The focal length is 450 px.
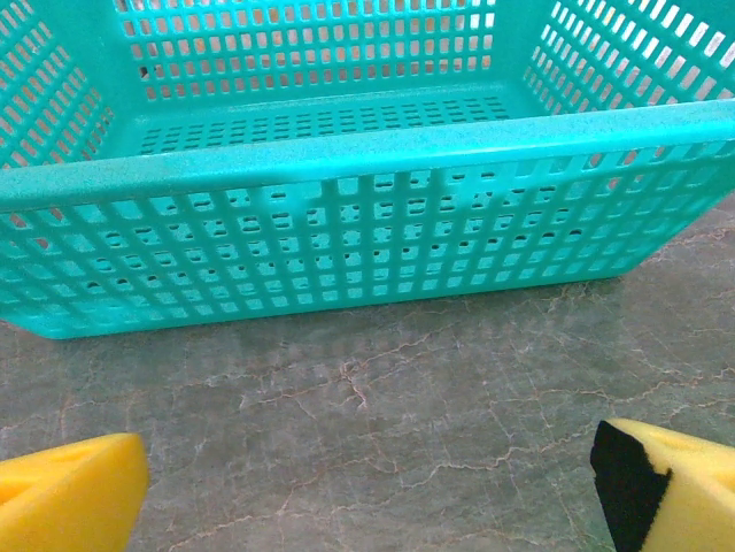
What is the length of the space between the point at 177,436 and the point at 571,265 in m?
0.176

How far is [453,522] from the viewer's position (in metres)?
0.149

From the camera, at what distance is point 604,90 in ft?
0.783

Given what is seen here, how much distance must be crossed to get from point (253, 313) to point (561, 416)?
13.1 centimetres

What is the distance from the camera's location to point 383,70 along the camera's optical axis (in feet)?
1.060

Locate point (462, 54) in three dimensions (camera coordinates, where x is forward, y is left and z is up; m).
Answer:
(0.321, -0.072, 0.159)

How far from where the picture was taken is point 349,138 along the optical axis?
11.0 cm

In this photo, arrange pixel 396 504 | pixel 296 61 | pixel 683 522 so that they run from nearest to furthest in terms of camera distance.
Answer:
pixel 683 522 < pixel 396 504 < pixel 296 61

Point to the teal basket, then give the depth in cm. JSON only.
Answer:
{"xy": [346, 161], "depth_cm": 10.8}

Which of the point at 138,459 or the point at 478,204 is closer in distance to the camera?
the point at 138,459

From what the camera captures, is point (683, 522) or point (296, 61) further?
point (296, 61)

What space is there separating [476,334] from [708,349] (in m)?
0.096

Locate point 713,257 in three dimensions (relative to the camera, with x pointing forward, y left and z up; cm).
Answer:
(22.2, -17.4, 1.0)

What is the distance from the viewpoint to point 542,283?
0.205 metres

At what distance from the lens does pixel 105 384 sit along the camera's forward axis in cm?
19.0

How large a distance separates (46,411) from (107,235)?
9.7 cm

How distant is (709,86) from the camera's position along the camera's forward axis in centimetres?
18.4

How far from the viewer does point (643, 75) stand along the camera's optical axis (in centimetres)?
21.3
